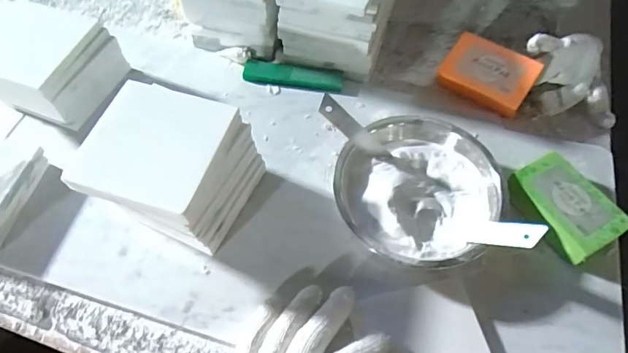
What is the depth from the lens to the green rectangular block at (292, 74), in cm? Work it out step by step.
Edge pixels: (243, 70), (343, 83)
True size across the line of sight ≈ 11.5 cm
Size in the image = √((343 − 243)² + (83 − 70)²) = 101 px
Focal length ≈ 430 px
Distance from the camera = focal length × true size / size in the image = 430 × 11.5 / 101 = 49.0 cm
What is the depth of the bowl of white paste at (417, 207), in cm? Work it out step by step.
Edge pixels: (333, 191), (504, 192)
True size across the line of sight ≈ 15.8 cm
Size in the image = √((504 − 333)² + (192 − 191)²) = 171 px
Distance from the camera = focal length × true size / size in the image = 430 × 15.8 / 171 = 39.7 cm
